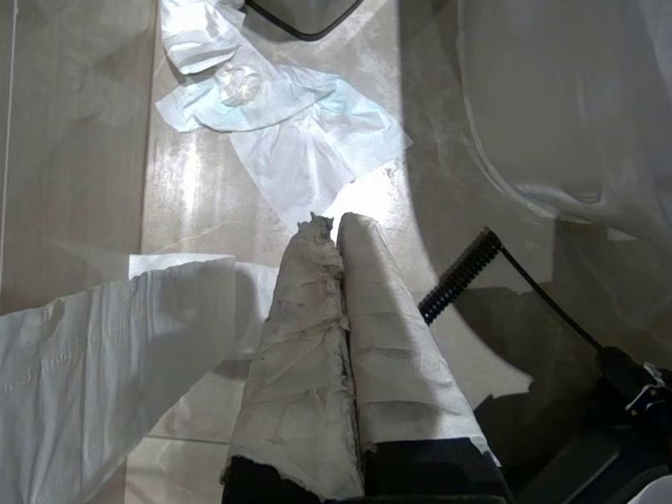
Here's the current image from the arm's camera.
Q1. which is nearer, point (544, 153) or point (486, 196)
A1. point (544, 153)

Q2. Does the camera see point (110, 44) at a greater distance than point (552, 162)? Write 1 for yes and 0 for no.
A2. 0

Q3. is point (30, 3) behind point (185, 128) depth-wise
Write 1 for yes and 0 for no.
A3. 0

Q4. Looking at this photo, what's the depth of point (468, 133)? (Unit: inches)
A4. 23.6 inches

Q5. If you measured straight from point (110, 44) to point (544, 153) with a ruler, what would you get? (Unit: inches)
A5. 15.4 inches

